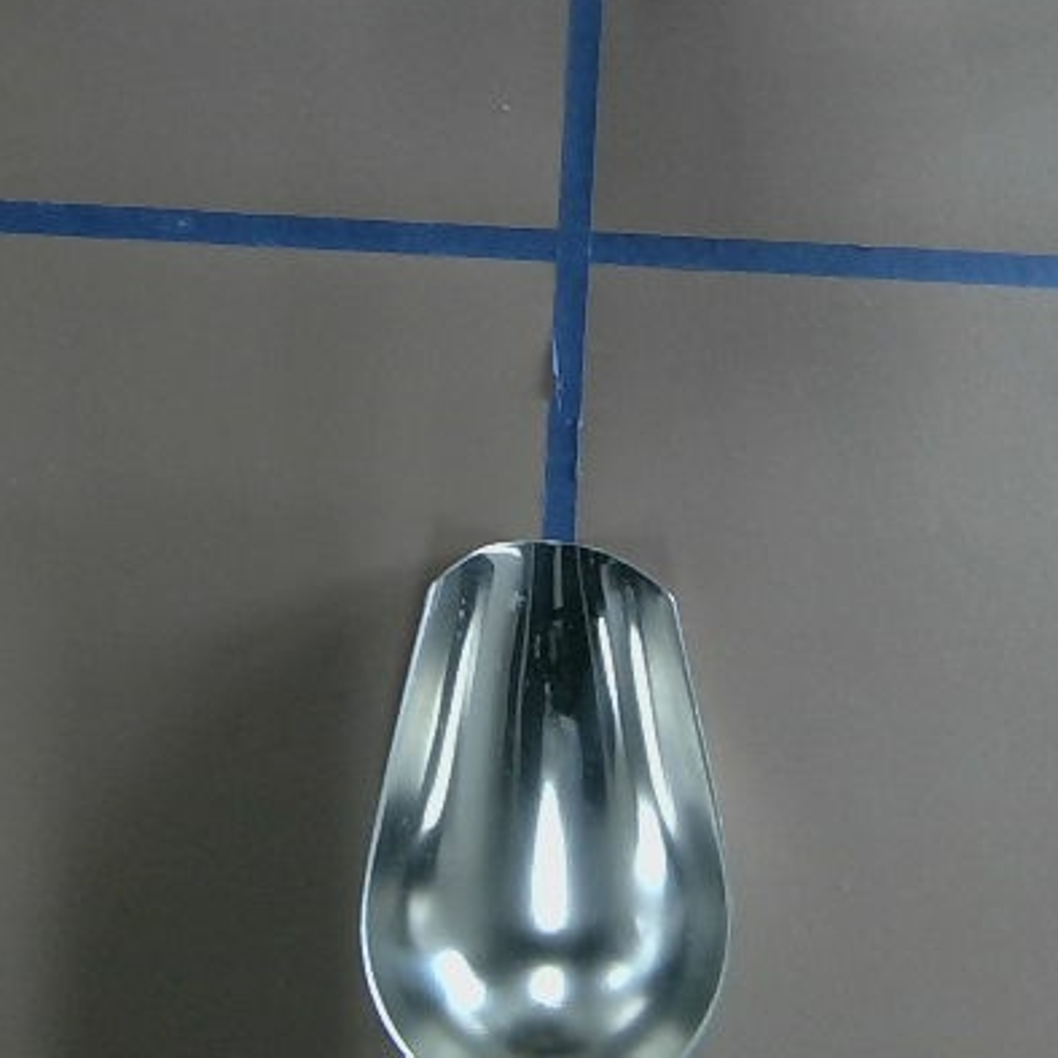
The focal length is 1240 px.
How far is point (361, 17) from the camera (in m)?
0.38
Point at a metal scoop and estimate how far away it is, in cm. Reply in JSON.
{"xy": [543, 903], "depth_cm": 33.7}
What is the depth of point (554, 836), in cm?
33.9
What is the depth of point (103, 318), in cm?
37.3
